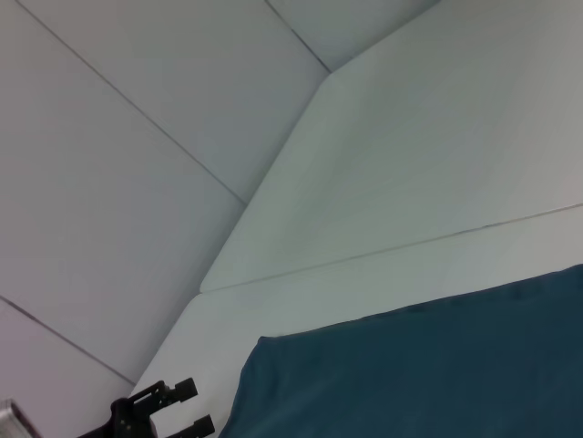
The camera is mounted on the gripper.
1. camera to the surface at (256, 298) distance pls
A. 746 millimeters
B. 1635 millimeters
A
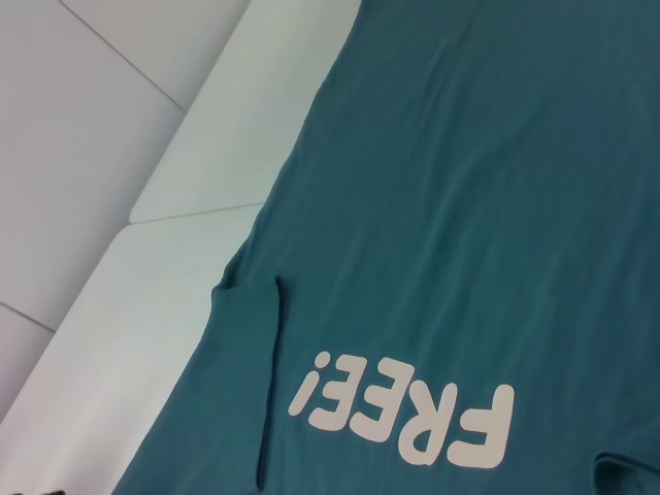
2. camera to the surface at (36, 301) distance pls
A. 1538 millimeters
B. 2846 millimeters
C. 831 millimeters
C
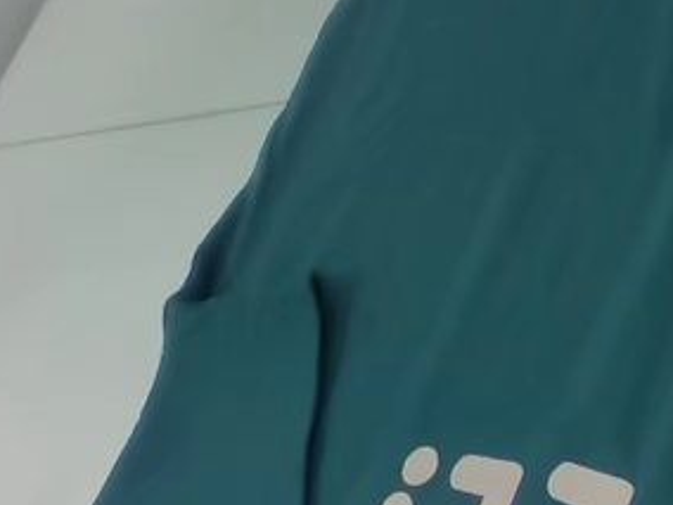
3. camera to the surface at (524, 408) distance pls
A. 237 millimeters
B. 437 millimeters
B
